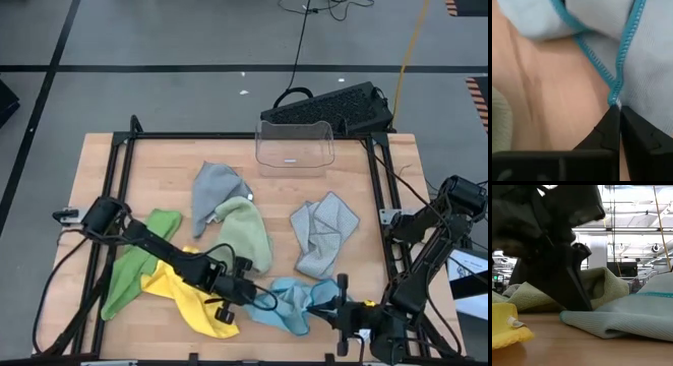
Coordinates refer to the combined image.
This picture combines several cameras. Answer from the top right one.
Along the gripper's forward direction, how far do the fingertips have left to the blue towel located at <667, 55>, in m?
About 0.007 meters.
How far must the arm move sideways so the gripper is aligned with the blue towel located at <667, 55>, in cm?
2.7 centimeters right, approximately.
